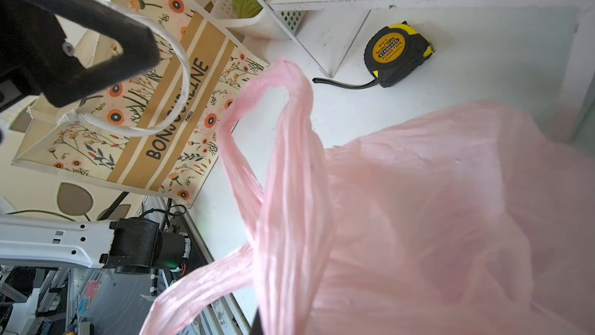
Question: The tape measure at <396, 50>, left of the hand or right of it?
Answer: I'm going with right.

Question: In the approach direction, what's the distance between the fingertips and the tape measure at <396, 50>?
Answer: Looks like 0.269 meters.

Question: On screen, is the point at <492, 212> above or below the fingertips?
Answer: In the camera image, the point at <492, 212> is above the fingertips.

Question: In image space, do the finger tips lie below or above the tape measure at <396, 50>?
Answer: The finger tips appear below the tape measure at <396, 50> in the picture.

